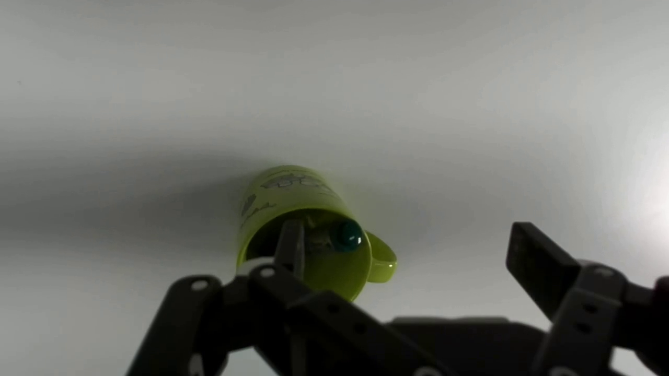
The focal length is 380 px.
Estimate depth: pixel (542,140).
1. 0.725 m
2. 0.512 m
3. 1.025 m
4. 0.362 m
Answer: 4. 0.362 m
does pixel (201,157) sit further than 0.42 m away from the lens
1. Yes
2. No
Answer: 2. No
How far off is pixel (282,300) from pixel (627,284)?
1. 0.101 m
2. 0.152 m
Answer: 1. 0.101 m
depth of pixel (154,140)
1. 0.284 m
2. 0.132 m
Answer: 1. 0.284 m
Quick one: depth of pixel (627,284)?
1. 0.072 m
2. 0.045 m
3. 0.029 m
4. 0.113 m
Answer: 4. 0.113 m
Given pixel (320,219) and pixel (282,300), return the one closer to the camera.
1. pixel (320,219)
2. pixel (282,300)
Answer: 2. pixel (282,300)
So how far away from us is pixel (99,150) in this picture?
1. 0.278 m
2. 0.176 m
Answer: 1. 0.278 m
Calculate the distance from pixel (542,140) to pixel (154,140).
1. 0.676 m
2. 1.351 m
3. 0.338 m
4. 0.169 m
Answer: 3. 0.338 m
